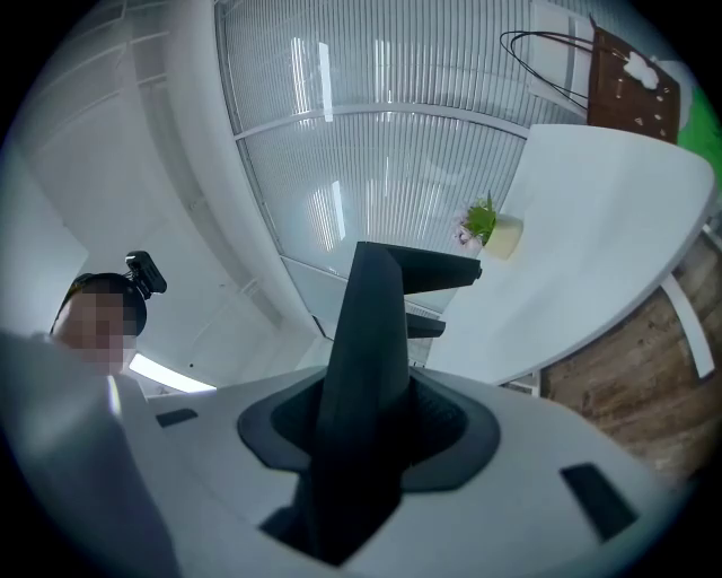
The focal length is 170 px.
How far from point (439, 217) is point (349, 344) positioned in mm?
788

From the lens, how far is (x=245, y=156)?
889 millimetres

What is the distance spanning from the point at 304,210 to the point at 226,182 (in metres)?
0.875

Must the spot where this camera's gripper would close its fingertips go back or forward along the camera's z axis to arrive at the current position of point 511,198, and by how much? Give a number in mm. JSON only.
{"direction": "forward", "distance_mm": 333}

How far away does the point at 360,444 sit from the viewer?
64 mm

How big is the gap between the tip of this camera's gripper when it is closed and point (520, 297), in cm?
39.8

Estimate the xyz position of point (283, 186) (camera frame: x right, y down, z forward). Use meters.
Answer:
(-0.521, -0.649, 0.975)

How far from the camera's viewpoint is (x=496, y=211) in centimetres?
55.6

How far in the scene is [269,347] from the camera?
298.6cm

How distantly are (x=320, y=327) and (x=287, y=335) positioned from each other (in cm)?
92.7

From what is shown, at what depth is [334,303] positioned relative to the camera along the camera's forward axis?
176.9cm

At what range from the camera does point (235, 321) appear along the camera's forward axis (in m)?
2.281

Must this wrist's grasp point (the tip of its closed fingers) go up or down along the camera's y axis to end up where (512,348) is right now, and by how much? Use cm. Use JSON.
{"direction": "down", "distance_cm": 7.2}

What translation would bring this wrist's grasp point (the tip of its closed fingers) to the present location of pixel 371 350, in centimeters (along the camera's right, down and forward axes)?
(1.2, -1.5, -1.2)

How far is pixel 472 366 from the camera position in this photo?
1.359ft

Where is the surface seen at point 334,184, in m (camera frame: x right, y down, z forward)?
(-0.150, -0.535, 0.824)

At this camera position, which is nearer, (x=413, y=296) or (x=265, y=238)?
(x=413, y=296)

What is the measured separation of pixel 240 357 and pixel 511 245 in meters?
3.566

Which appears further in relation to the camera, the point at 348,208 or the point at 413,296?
the point at 413,296

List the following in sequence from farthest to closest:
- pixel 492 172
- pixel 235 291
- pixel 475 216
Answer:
pixel 235 291 → pixel 492 172 → pixel 475 216

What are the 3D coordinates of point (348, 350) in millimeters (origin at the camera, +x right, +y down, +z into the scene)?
(-8, 38, 95)

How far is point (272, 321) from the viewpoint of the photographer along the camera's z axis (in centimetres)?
297.4

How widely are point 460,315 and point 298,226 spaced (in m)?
1.195

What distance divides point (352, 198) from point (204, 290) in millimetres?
2266

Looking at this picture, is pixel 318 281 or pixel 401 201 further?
pixel 318 281

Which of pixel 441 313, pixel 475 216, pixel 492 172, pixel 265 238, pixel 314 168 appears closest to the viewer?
pixel 475 216

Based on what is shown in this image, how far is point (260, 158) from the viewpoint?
0.876 m
